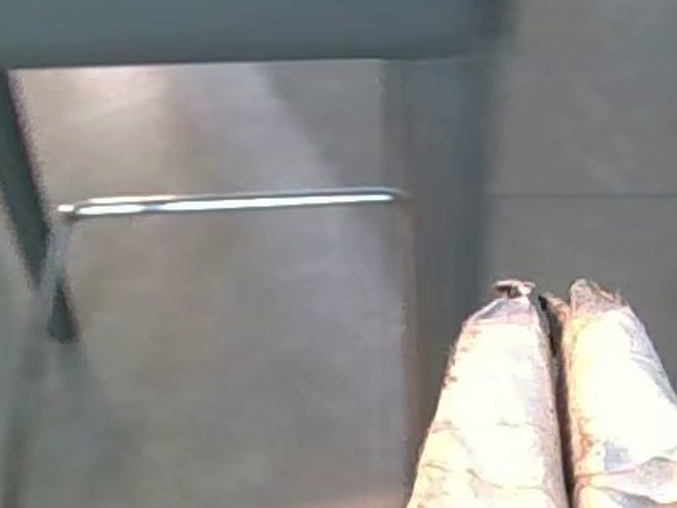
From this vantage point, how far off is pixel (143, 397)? 103.3 centimetres
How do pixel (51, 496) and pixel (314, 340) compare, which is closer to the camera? Pixel (51, 496)
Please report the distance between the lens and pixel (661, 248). 118.4 centimetres
